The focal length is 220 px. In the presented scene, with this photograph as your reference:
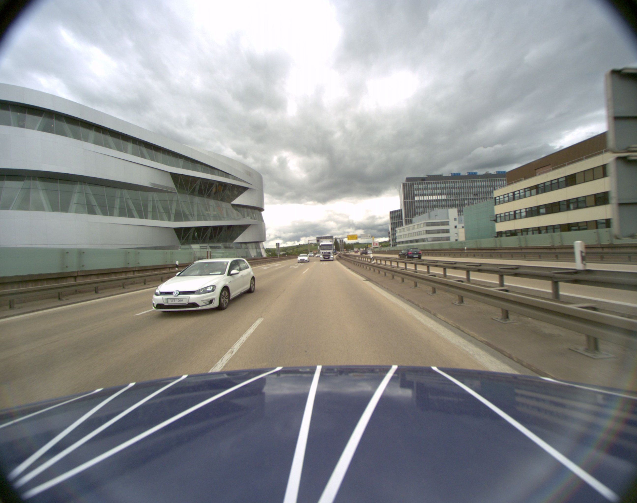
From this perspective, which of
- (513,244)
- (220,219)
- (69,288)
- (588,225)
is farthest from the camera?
(220,219)

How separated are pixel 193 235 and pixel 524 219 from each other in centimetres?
8059

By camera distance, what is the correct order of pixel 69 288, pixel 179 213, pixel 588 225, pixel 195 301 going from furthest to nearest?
pixel 179 213
pixel 588 225
pixel 69 288
pixel 195 301

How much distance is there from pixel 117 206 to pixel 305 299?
59193mm

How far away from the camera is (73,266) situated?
9.85 m

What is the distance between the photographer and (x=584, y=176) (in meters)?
37.1

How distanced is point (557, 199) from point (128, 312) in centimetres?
6169

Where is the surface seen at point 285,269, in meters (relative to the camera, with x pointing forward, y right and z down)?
(22.89, -3.49, 1.61)

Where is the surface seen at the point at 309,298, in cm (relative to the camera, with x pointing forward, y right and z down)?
(808, -36, 161)

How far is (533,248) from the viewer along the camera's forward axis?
19850mm

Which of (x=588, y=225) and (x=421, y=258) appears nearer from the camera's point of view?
(x=421, y=258)

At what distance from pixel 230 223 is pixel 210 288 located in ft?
242

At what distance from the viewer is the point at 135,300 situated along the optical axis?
891cm

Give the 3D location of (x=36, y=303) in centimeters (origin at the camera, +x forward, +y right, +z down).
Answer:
(848, -1073, 186)

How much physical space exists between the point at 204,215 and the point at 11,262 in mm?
63550

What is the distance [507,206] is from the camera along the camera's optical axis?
5164 centimetres

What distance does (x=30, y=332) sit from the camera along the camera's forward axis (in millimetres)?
5421

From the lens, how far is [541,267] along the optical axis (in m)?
13.7

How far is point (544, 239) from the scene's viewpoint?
19029 mm

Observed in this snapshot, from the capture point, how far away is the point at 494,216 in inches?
2557

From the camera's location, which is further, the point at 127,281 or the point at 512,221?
the point at 512,221

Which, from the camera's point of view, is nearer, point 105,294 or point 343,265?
point 105,294

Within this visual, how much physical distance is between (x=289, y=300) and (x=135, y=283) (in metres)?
8.97
